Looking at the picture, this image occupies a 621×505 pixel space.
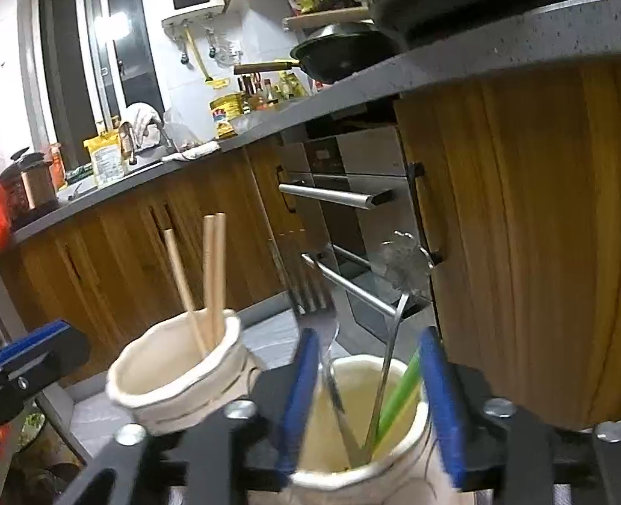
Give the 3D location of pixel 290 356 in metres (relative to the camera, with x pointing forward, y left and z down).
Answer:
(1.337, 0.081, 0.381)

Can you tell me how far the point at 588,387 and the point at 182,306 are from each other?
1466 mm

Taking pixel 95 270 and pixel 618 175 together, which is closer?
pixel 618 175

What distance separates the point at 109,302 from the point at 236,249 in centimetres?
59.8

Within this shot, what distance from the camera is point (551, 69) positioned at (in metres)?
0.237

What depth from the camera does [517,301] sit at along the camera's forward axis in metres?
0.390

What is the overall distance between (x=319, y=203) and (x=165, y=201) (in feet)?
2.543

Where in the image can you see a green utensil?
(400, 397)

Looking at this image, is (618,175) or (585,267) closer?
(618,175)

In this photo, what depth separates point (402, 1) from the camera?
0.304 metres

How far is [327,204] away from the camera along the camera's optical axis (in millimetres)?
851

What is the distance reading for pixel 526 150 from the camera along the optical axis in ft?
0.994

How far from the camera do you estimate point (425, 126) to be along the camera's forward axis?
43.3 cm

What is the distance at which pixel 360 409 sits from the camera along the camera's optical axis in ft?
0.571

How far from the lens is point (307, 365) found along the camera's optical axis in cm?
10.3

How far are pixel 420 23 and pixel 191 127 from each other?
1719mm

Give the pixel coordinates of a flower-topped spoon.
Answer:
(400, 271)

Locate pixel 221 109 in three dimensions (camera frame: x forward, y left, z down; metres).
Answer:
(1.711, 0.460, -0.698)

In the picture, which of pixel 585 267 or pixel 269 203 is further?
pixel 269 203
